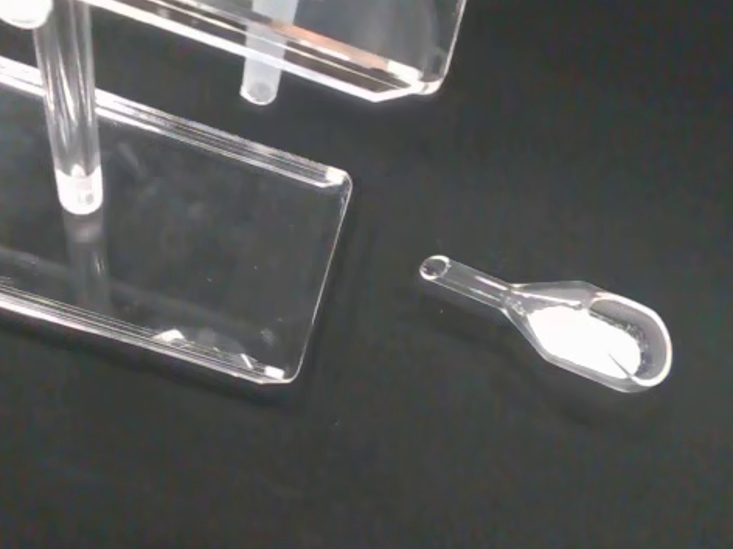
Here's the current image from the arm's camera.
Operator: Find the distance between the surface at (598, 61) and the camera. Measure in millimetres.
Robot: About 456 mm
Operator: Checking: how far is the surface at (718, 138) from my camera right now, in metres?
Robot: About 0.454 m
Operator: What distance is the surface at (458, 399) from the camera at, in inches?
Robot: About 14.7 in
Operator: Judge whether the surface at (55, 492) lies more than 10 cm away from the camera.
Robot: Yes
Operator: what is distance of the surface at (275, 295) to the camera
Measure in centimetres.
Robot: About 37.2 cm
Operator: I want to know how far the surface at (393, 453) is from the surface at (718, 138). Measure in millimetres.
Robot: About 224 mm
